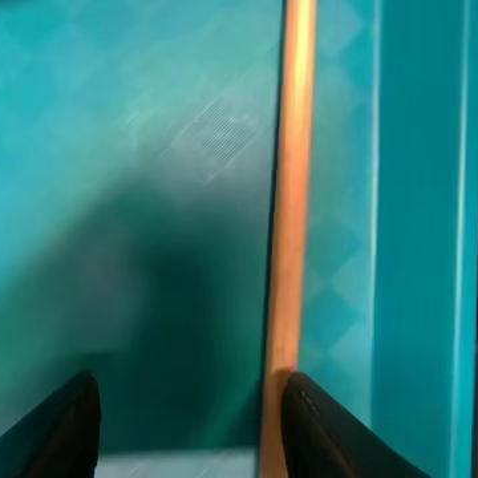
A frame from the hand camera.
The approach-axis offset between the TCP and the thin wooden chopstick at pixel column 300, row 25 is 42 millimetres.
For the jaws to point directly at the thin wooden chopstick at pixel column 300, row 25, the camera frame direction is up.
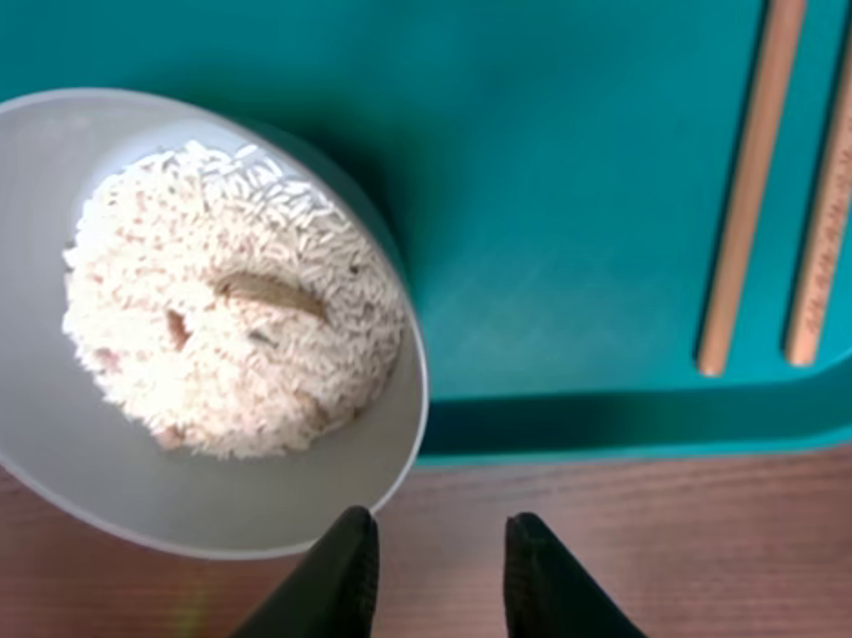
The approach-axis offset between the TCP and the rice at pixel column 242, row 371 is 73 millimetres.
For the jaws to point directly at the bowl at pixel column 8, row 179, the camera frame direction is up.
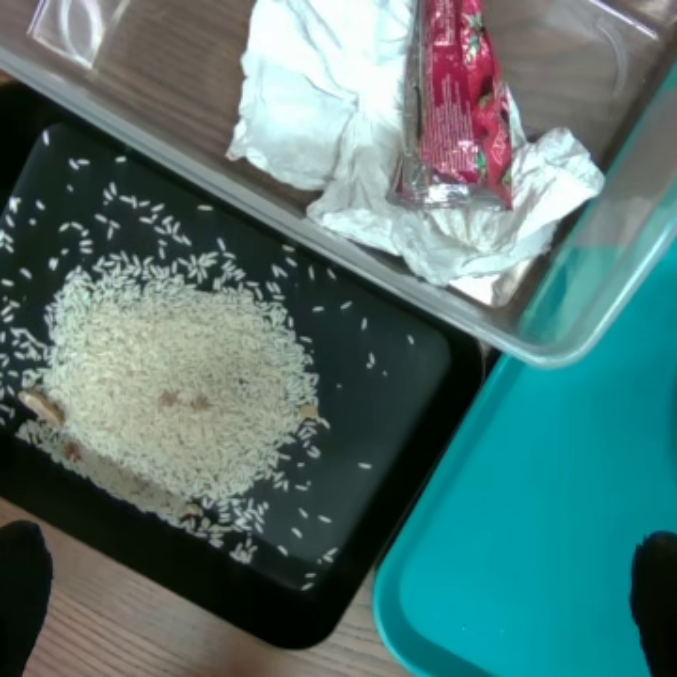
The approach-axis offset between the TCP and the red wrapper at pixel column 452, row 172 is 192 millimetres.
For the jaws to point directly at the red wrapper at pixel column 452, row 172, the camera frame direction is up.
